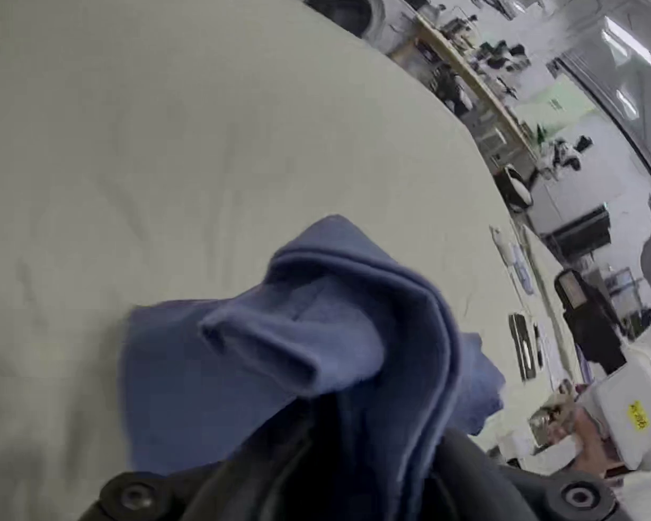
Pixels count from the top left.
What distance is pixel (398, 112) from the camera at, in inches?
28.1
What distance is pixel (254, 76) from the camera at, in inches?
15.8
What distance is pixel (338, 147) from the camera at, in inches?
18.0
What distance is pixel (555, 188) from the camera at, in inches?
144.4
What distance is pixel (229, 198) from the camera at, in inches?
11.7
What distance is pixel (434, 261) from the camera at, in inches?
19.6
